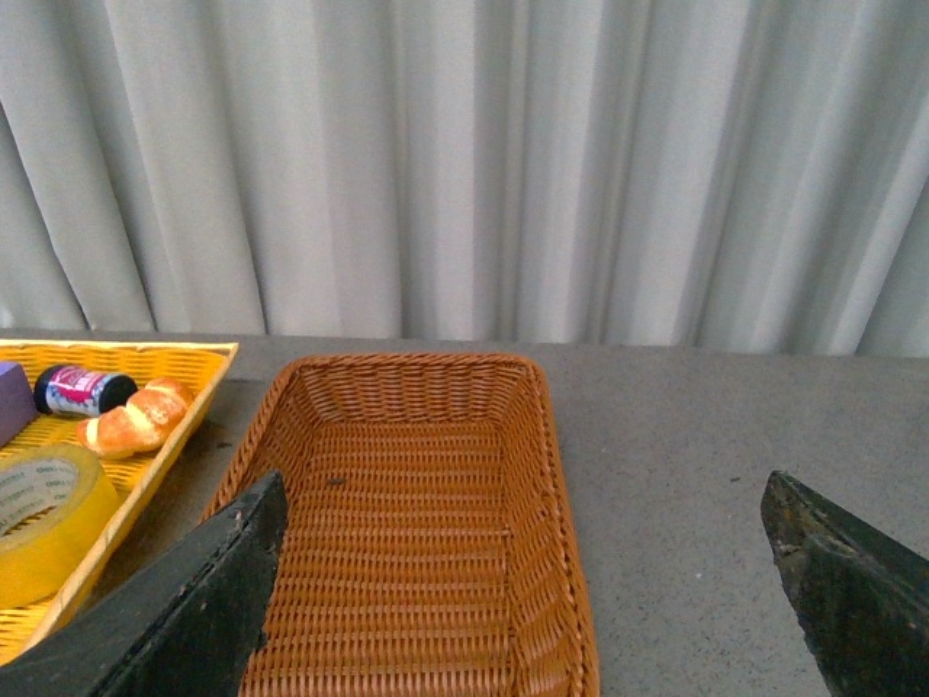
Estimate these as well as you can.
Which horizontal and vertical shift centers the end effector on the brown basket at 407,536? Translate 52 millimeters to the left and 263 millimeters down.
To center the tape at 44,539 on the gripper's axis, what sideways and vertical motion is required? The sideways and vertical offset from the gripper's axis to the tape at 44,539 is 283 millimeters to the left and 221 millimeters down.
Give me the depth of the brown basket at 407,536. It's 431 millimeters away.
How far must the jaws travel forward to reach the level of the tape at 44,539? It's 186 millimeters.
